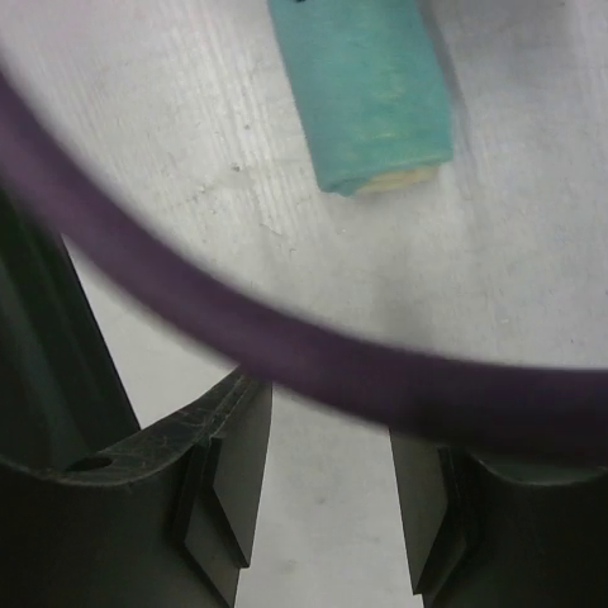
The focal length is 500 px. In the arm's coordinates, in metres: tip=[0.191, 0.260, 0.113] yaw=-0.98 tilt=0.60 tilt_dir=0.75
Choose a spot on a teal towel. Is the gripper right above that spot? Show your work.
Teal towel: at (370, 91)
Where the gripper would land: (345, 279)
Error right in the image ≈ 0.012 m
Error up in the image ≈ 0.084 m
Image right, in the arm's axes = (cos(yaw), sin(yaw)) = (cos(-0.98), sin(-0.98)) = (0.557, -0.830)
Image up, in the arm's axes = (-sin(yaw), cos(yaw)) = (0.830, 0.557)
Move = error right · image right + error up · image up = 0.012 · (0.557, -0.830) + 0.084 · (0.830, 0.557) = (0.076, 0.037) m
Target = tip + move = (0.191, 0.260) + (0.076, 0.037) = (0.267, 0.297) m
Length of the move = √(0.076² + 0.037²) = 0.085 m
Lined up (within 0.02 m)? 0.085 ≥ 0.02, so no
